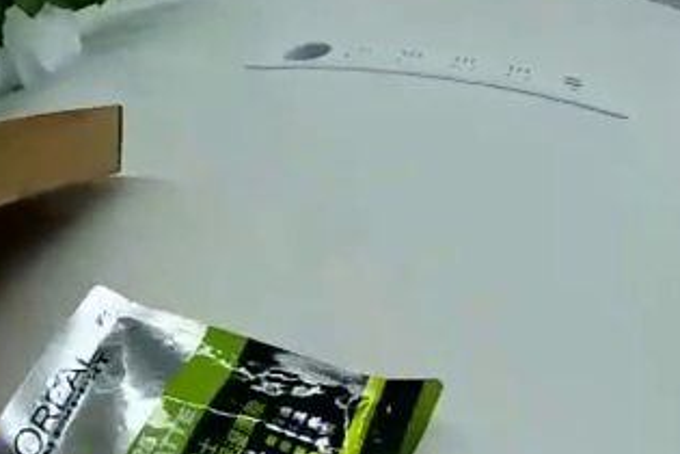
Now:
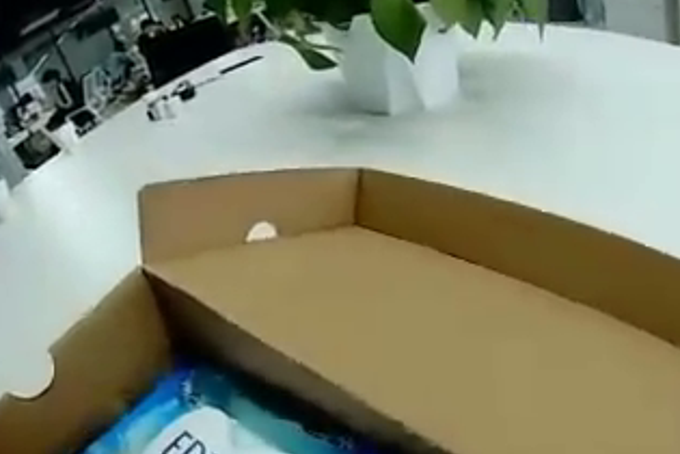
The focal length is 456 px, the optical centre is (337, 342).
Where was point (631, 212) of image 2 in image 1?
[110, 99]
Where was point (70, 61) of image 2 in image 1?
out of view
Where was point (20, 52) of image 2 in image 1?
out of view
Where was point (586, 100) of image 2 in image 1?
[168, 26]
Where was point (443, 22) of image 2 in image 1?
[30, 10]
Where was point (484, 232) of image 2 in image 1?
out of view
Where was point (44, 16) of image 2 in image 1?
out of view
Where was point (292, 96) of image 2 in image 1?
out of view
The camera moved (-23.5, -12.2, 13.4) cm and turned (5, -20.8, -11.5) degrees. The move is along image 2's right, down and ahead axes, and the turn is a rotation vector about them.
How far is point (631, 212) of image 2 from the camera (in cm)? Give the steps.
Same point in image 1: (110, 99)
Lens distortion: too large to triangulate
Estimated depth ≈ 26.5 cm
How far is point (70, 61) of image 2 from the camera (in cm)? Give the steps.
Same point in image 1: out of view, so can't triangulate
Estimated depth ≈ 464.4 cm
